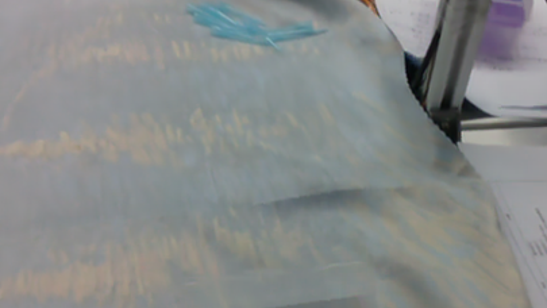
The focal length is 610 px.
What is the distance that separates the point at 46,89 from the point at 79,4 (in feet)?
0.537

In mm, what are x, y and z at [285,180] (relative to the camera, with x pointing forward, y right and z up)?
(499, 10, -22)

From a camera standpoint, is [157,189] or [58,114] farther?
[58,114]

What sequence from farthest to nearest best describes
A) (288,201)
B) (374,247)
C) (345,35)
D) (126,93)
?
(345,35), (126,93), (288,201), (374,247)

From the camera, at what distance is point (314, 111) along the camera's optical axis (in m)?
0.571

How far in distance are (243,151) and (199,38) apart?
192 mm

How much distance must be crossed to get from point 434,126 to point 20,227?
33.6 centimetres

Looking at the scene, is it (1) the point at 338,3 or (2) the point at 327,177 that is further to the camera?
(1) the point at 338,3

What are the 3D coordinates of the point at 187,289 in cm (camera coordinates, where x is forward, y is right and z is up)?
(41.8, -5.9, -9.3)

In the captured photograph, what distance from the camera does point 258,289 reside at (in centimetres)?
41.8

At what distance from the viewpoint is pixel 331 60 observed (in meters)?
0.638

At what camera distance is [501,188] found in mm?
497

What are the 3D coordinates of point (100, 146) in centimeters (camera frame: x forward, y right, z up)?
(52.8, -14.6, 0.6)

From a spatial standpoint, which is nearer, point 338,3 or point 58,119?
point 58,119

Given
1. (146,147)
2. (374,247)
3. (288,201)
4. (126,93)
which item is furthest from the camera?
(126,93)

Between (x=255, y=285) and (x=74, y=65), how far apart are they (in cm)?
32.3

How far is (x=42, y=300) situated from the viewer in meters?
0.412

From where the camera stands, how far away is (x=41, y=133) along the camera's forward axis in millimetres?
539

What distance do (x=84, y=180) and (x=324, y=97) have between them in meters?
0.232

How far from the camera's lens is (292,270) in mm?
431

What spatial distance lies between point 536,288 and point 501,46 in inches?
12.74

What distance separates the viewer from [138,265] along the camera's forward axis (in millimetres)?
433

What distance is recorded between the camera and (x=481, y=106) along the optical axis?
0.587 meters
